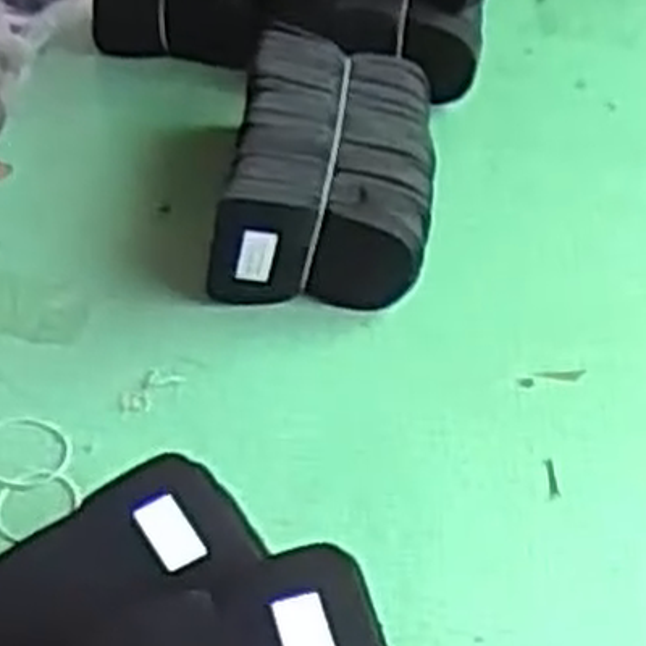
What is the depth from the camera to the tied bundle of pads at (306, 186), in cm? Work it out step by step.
Edge pixels: (281, 24), (281, 303)
Actual size parallel to the image plane ≈ 19.6 cm
Apparent size = 303 − 24 = 279 px
Focal length ≈ 1220 px
Distance = focal length × actual size / apparent size = 1220 × 19.6 / 279 = 85.7 cm
